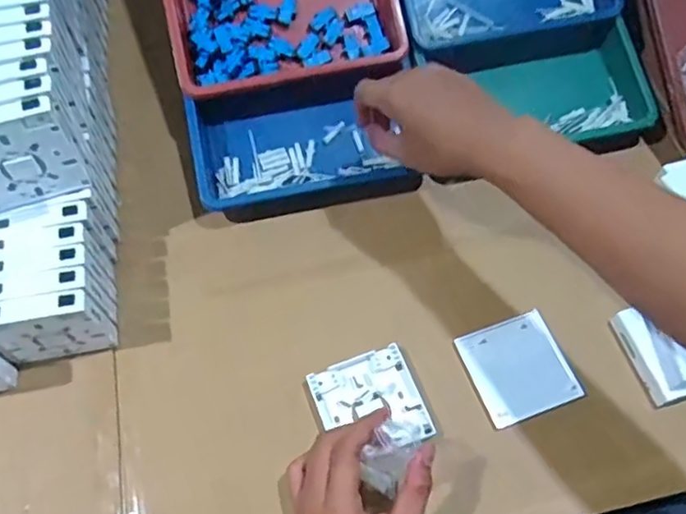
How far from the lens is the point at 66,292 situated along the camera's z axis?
0.487 m

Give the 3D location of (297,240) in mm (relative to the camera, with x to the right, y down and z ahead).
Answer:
(-47, -17, 623)

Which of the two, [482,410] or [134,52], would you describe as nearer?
[482,410]

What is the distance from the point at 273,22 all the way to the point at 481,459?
0.478 m

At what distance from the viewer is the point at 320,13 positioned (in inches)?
25.14

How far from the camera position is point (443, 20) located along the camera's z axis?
0.656m

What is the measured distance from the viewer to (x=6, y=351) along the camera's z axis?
51.9 cm

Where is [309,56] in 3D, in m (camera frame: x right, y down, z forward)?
(-0.036, -0.214, 0.642)

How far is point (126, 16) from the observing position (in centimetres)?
74.0

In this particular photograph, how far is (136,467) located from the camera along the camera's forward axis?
1.675 ft

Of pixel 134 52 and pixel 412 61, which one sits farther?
pixel 134 52

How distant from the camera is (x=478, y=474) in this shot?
0.504m

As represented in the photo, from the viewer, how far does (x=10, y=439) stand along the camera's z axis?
527mm

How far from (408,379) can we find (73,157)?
1.127 ft

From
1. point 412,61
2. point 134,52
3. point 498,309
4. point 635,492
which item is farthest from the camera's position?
point 134,52

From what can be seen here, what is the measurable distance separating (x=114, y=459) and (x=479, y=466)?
309 mm

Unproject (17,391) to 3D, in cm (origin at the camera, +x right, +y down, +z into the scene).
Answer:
(-29.0, 12.0, 53.6)

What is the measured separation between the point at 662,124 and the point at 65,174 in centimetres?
60.9

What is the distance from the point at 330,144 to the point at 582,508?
41.0 centimetres

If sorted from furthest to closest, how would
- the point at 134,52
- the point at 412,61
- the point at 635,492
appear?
the point at 134,52, the point at 412,61, the point at 635,492

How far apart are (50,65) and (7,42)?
39mm

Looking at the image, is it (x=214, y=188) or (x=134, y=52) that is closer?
(x=214, y=188)

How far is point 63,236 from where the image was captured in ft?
1.679
